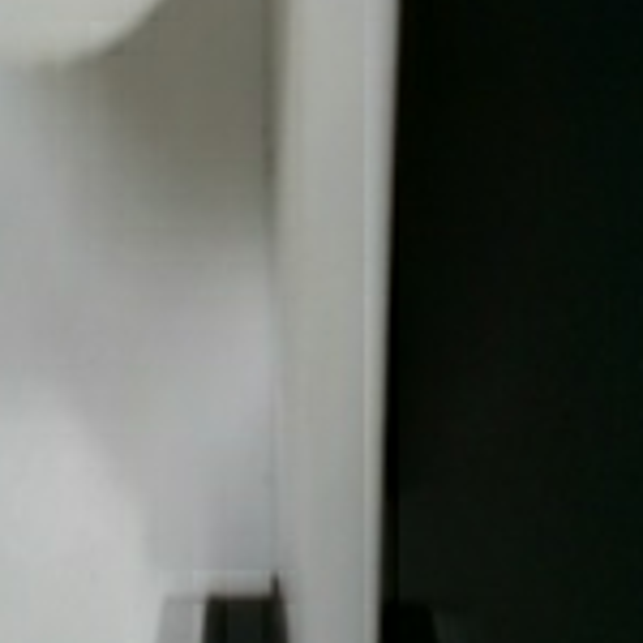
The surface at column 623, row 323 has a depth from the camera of 101 mm.
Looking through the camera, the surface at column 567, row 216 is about 96 mm away.
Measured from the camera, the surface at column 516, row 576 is 108 mm away.
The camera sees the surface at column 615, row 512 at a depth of 109 mm.
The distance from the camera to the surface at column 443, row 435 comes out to 102 mm.
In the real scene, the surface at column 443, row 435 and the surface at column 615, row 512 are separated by 28 mm, point to point.
